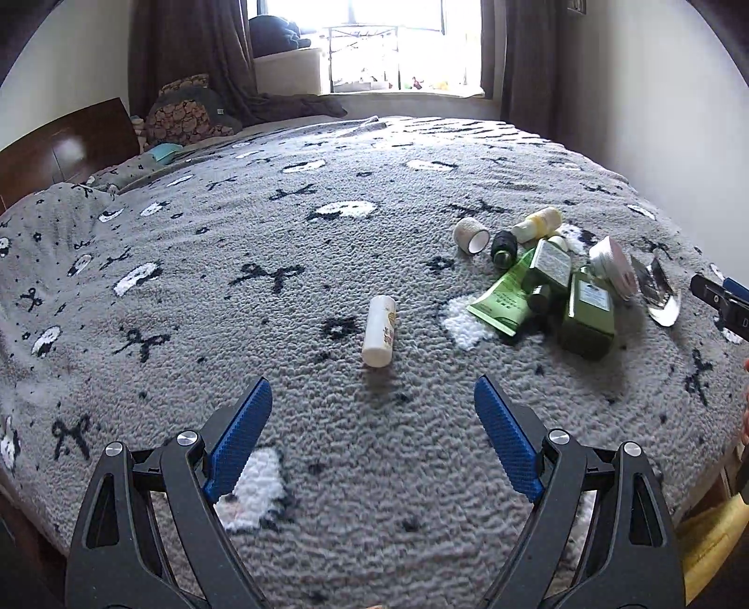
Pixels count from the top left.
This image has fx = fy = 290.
Hey, how wide's the lone white tube near column 380, row 330 in inches?
~0.8 inches
From where the camera stands, is the lone white tube near column 380, row 330 or the bed near column 327, row 468 closer?
the bed
